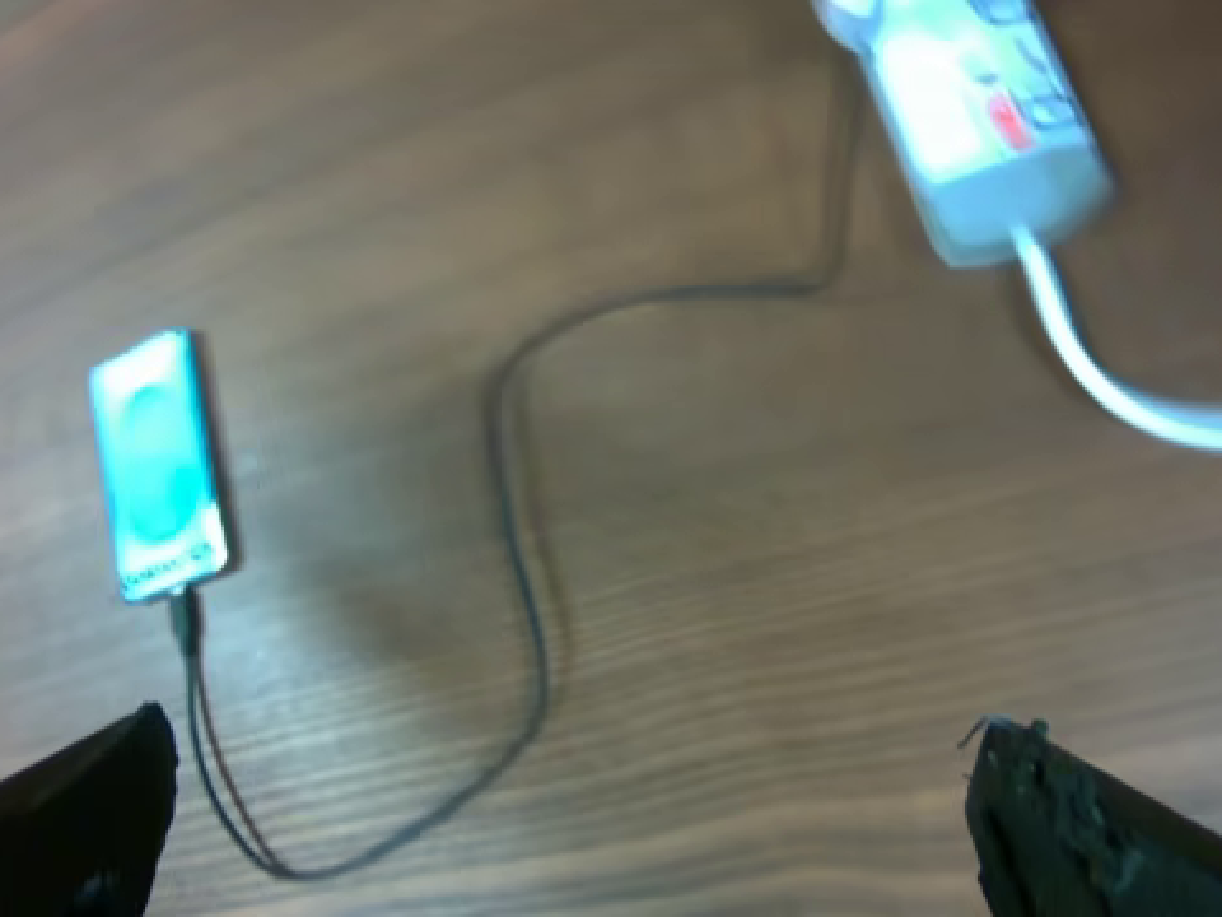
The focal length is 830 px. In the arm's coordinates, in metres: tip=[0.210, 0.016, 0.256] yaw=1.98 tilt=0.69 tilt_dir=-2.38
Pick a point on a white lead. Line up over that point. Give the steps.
White lead: at (1200, 429)
Spot straight below the gripper: (752, 672)
Error right in the picture ≈ 0.173 m
Error up in the picture ≈ 0.094 m
Picture right, in the arm's axes = (cos(yaw), sin(yaw)) = (cos(1.98), sin(1.98)) = (-0.398, 0.917)
Picture up, in the arm's axes = (-sin(yaw), cos(yaw)) = (-0.917, -0.398)
Move = error right × picture right + error up × picture up = 0.173 × (-0.398, 0.917) + 0.094 × (-0.917, -0.398) = (-0.155, 0.121) m
Goal = tip + move = (0.210, 0.016) + (-0.155, 0.121) = (0.055, 0.137) m
Length of the move = √((-0.155)² + 0.121²) = 0.197 m
Lined up before the move (within 0.02 m)? 0.197 ≥ 0.02, so no
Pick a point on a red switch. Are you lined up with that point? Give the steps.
Red switch: at (1011, 115)
Spot straight below the gripper: (752, 672)
Error right in the picture ≈ 0.115 m
Error up in the picture ≈ 0.225 m
Picture right, in the arm's axes = (cos(yaw), sin(yaw)) = (cos(1.98), sin(1.98)) = (-0.398, 0.917)
Picture up, in the arm's axes = (-sin(yaw), cos(yaw)) = (-0.917, -0.398)
Move = error right × picture right + error up × picture up = 0.115 × (-0.398, 0.917) + 0.225 × (-0.917, -0.398) = (-0.252, 0.016) m
Goal = tip + move = (0.210, 0.016) + (-0.252, 0.016) = (-0.042, 0.032) m
Length of the move = √((-0.252)² + 0.016²) = 0.253 m
Lined up (within 0.02 m)? 0.253 ≥ 0.02, so no
